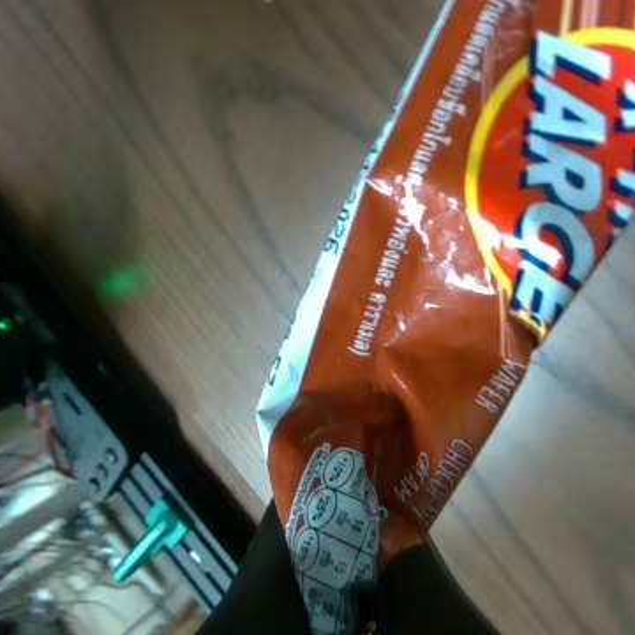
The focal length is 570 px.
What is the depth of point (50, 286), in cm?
32.9
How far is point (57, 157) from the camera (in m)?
0.285
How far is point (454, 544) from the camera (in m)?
0.224
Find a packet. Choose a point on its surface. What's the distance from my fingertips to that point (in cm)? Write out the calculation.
Where the fingertips would meet: pixel (325, 525), depth ≈ 9.5 cm
Packet: pixel (561, 89), depth ≈ 6.5 cm
Forward = object depth − fingertip depth = 6.5 − 9.5 = -3.0 cm
Right of the fingertips ≈ 2.7 cm
Down from the fingertips ≈ -6.1 cm
Straight-line distance = √(forward² + right² + down²) = √((-3.0)² + 2.7² + (-6.1)²) = 7.3 cm
